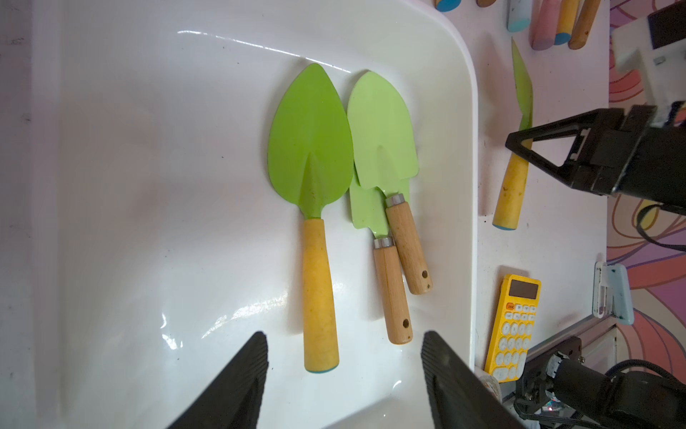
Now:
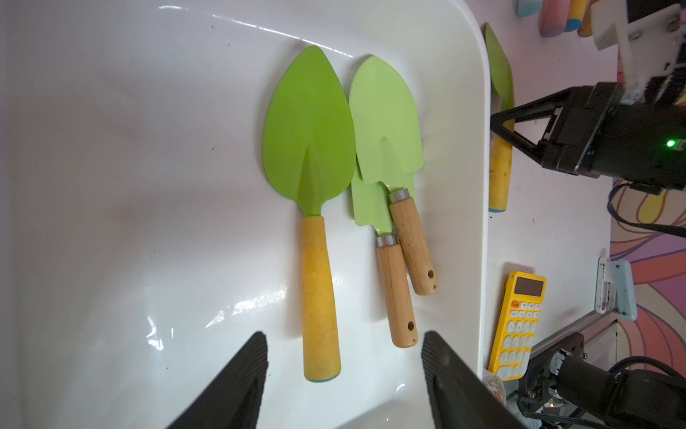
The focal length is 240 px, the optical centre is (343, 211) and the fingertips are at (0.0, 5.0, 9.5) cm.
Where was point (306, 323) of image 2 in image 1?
[307, 318]
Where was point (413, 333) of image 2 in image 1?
[408, 330]
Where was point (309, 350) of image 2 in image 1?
[310, 342]
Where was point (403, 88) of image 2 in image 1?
[398, 101]
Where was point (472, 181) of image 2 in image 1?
[462, 187]
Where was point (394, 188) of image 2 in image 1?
[390, 193]
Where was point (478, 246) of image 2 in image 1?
[468, 248]
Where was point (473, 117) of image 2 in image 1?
[462, 127]
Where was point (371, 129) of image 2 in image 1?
[368, 138]
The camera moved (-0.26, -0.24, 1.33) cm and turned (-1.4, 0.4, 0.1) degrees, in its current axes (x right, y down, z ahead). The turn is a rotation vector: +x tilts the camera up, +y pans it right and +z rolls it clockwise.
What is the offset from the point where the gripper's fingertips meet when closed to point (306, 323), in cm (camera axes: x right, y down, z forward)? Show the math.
In image 1: (307, 318)
Lens distortion: small
With the camera's turn undone = (307, 318) rotated by (1.4, -0.4, -0.1) degrees = (306, 311)
Disparity in y = 311 - 323 = -12 px
Pixels from centre = 311 - 211 = 100 px
Depth = (focal length × move down - pixels from centre × move ahead) / disparity = (240 × (-0.24) - 100 × 1.33) / (-12) = (-57.6 - 133) / (-12) = -190.6 / (-12) = 15.9 cm
Right of the camera ≈ -2.4 cm
Down from the camera ≈ 7.0 cm
Offset = (right, down, depth) - fingertips = (-2.4, 7.0, 15.9) - (0.0, 5.0, 9.5) = (-2.4, 2.0, 6.4) cm
Would closing now pinch that exact spot? no
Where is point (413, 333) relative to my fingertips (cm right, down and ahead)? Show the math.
In image 1: (408, 330)
Lens distortion: small
With the camera's turn undone = (408, 330) rotated by (1.4, -0.4, -0.1) degrees = (406, 322)
Disparity in y = 322 - 333 = -11 px
Pixels from centre = 322 - 211 = 111 px
Depth = (focal length × move down - pixels from centre × move ahead) / disparity = (240 × (-0.24) - 111 × 1.33) / (-11) = (-57.6 - 147.63) / (-11) = -205.23 / (-11) = 18.7 cm
Right of the camera ≈ 5.4 cm
Down from the camera ≈ 8.9 cm
Offset = (right, down, depth) - fingertips = (5.4, 8.9, 18.7) - (0.0, 5.0, 9.5) = (5.4, 3.9, 9.2) cm
Would closing now pinch that exact spot? no
